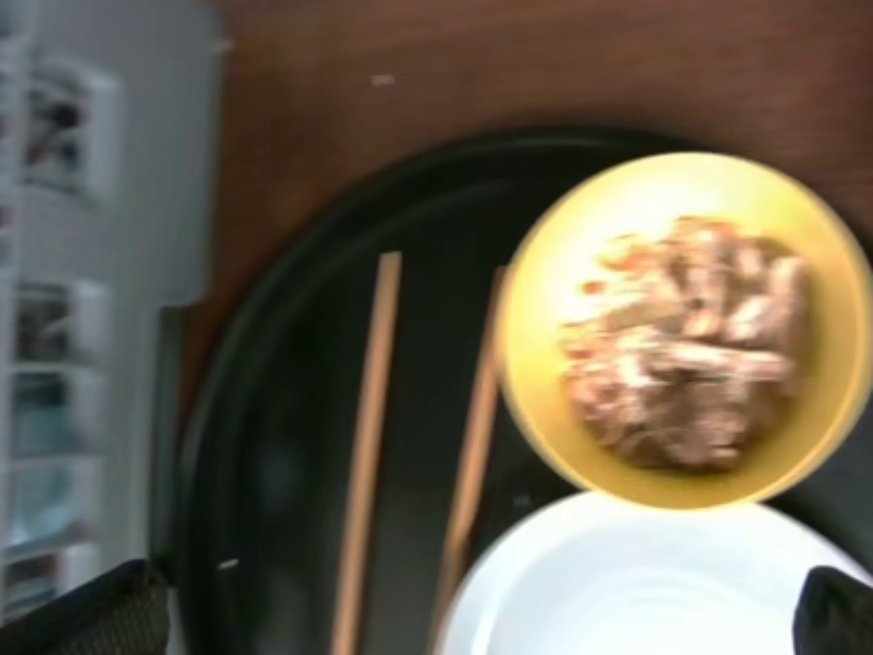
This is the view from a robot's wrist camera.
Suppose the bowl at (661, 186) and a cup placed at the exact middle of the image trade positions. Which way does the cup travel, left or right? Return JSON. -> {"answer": "right"}
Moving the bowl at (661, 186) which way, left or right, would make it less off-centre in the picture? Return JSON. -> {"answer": "left"}
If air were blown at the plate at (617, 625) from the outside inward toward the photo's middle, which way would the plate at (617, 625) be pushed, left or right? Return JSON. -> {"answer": "left"}
